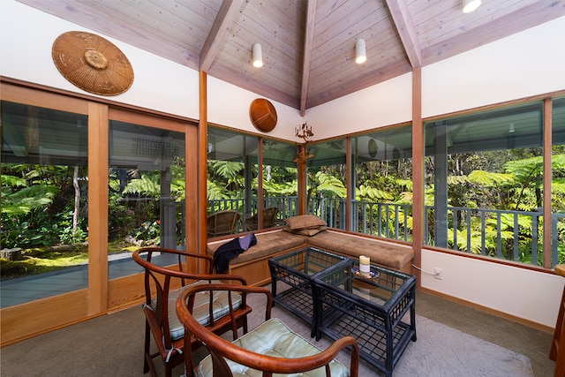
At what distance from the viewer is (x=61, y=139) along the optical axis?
186cm

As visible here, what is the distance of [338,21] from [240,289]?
3153mm

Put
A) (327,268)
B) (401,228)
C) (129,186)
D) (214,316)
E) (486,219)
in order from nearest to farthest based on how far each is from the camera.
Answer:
(214,316) → (327,268) → (129,186) → (486,219) → (401,228)

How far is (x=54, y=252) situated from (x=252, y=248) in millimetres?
1891

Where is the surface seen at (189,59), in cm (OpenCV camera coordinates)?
(-116, -161, 248)

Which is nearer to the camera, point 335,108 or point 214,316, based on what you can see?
point 214,316

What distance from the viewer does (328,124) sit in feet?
11.6

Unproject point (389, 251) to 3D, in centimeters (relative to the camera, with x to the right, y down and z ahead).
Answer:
(135, 79, 250)

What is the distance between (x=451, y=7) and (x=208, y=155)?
3.18 meters

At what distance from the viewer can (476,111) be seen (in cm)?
217

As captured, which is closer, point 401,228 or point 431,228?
point 431,228

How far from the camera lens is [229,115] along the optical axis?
2.90 meters

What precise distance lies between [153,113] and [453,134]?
12.0ft

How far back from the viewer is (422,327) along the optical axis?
1.82 meters

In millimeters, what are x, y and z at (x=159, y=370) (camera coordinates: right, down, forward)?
(-868, 1282, 1401)

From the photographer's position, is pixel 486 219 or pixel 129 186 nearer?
pixel 129 186

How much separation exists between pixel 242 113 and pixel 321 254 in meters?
2.30

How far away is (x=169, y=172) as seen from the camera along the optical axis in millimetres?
2465

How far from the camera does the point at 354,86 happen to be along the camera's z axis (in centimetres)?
313

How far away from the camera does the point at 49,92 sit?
1755 mm

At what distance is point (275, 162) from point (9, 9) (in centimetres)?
306

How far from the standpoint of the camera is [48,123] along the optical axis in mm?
1801

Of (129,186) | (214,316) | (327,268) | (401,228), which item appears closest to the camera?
(214,316)
